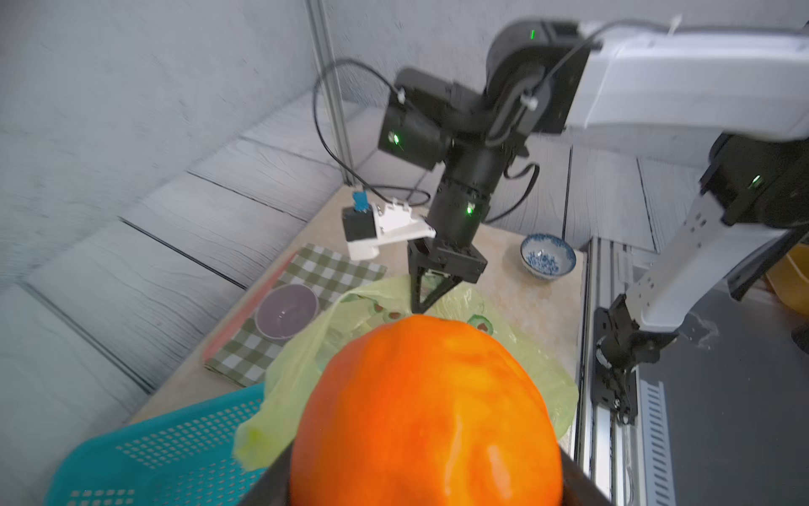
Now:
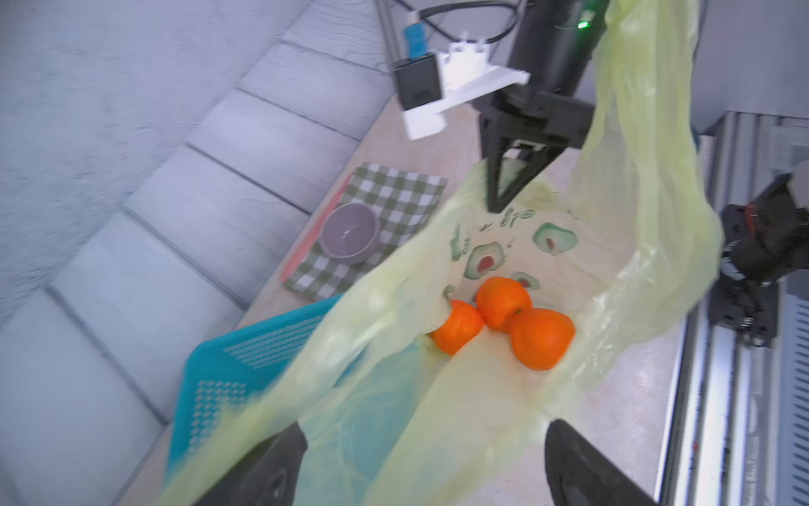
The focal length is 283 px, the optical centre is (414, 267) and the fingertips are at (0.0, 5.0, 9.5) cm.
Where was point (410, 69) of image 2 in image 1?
[354, 218]
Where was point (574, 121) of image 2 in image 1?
[464, 266]
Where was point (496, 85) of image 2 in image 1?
[414, 235]
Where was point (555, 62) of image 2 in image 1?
[454, 228]
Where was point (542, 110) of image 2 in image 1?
[440, 259]
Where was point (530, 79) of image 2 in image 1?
[436, 235]
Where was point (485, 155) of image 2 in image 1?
[410, 271]
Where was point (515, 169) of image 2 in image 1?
[435, 282]
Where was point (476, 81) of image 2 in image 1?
[401, 229]
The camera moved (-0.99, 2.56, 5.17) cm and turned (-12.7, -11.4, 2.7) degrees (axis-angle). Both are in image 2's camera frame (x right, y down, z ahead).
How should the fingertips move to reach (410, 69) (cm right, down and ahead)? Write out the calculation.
In image 1: (354, 218)
Lens distortion: small, but non-square pixels can throw off triangulation
Depth: about 18.5 cm
Right of the camera: about -0.3 cm
Down from the camera: about -12.2 cm
From the fingertips = (right, down, depth) - fingertips = (-0.3, -12.2, 18.5) - (0.0, 5.0, 9.5) = (-0.3, -17.2, 9.0) cm
Would closing now pinch that exact spot? no
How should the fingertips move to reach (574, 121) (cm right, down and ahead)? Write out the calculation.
In image 1: (464, 266)
Lens distortion: small, but non-square pixels can throw off triangulation
Depth: about 18.7 cm
Right of the camera: about 10.6 cm
Down from the camera: about -9.1 cm
From the fingertips = (right, down, depth) - fingertips = (10.6, -9.1, 18.7) - (0.0, 5.0, 9.5) = (10.6, -14.1, 9.2) cm
Would closing now pinch that exact spot? no
